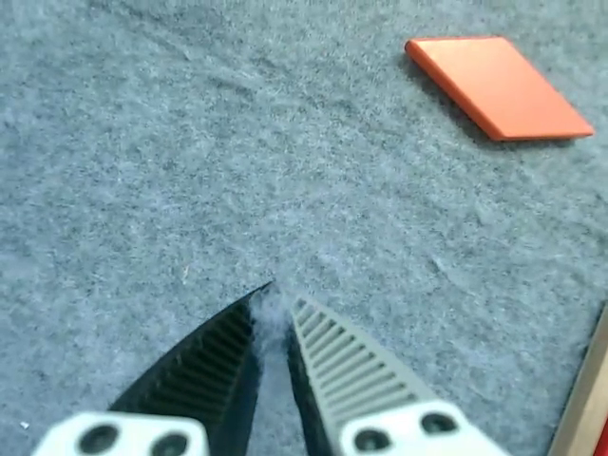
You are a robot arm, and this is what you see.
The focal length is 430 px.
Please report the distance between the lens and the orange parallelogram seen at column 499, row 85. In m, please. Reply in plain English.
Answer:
The depth of the orange parallelogram seen at column 499, row 85 is 0.151 m.
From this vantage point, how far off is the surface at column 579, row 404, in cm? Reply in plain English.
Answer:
The range from the camera to the surface at column 579, row 404 is 16.1 cm.
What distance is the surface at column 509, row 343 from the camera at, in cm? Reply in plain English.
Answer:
The camera is separated from the surface at column 509, row 343 by 16.3 cm.
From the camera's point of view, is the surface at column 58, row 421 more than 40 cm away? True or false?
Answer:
False.
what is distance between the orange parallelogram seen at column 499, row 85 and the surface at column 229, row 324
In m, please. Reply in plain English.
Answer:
The real-world distance between the orange parallelogram seen at column 499, row 85 and the surface at column 229, row 324 is approximately 0.122 m.
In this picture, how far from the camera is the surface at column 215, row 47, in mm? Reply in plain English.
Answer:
The range from the camera to the surface at column 215, row 47 is 156 mm.
